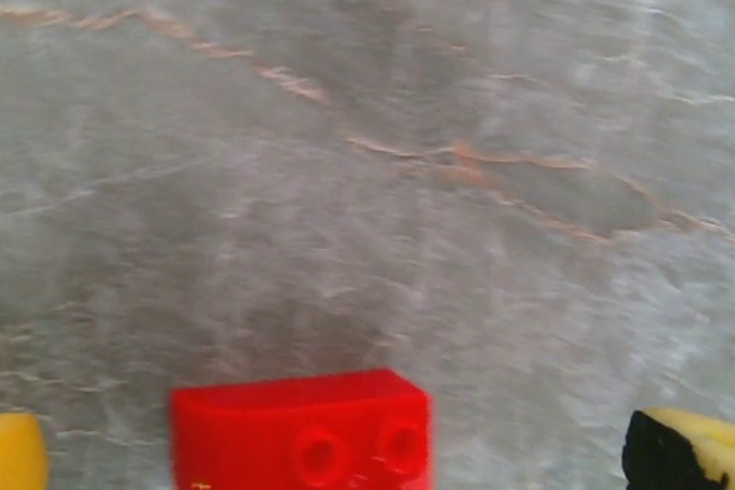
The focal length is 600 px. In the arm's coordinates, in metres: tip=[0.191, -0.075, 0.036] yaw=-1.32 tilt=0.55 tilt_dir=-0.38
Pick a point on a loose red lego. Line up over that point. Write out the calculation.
Loose red lego: pixel (299, 471)
Going straight down, the gripper lands at: (305, 417)
Offset right in the picture ≈ -0.002 m
Offset up in the picture ≈ -0.009 m
Picture right, in the arm's axes = (cos(yaw), sin(yaw)) = (cos(-1.32), sin(-1.32)) = (0.248, -0.969)
Picture up, in the arm's axes = (-sin(yaw), cos(yaw)) = (0.969, 0.248)
Move = offset right · picture right + offset up · picture up = -0.002 · (0.248, -0.969) + (-0.009) · (0.969, 0.248) = (-0.009, 0.000) m
Target = tip + move = (0.191, -0.075) + (-0.009, 0.000) = (0.182, -0.075) m
Length of the move = √((-0.009)² + 0.000²) = 0.009 m
Lined up before the move (within 0.02 m)? 0.009 < 0.02, so yes
